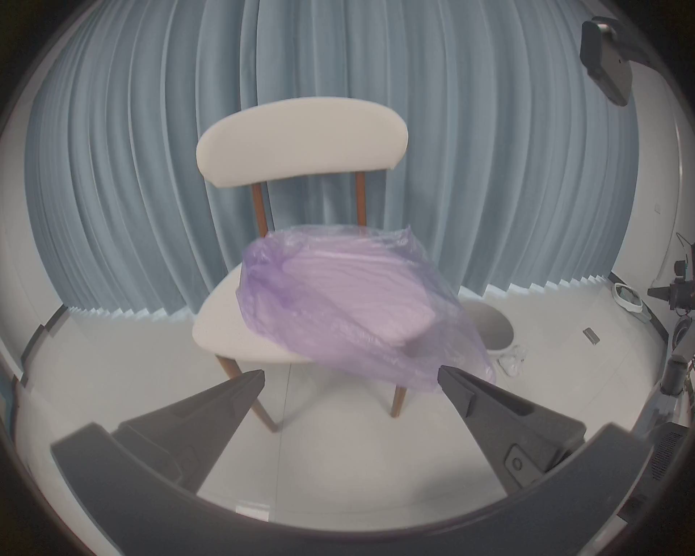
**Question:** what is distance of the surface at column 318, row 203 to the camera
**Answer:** Roughly 58.9 centimeters

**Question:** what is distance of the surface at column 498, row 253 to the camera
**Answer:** Roughly 71.9 centimeters

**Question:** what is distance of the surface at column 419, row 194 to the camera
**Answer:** Roughly 60.8 centimeters

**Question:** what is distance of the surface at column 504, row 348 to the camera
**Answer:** Roughly 39.1 centimeters

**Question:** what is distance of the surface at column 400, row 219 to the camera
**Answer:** Roughly 68.2 centimeters

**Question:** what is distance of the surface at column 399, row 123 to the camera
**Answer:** Roughly 32.8 centimeters

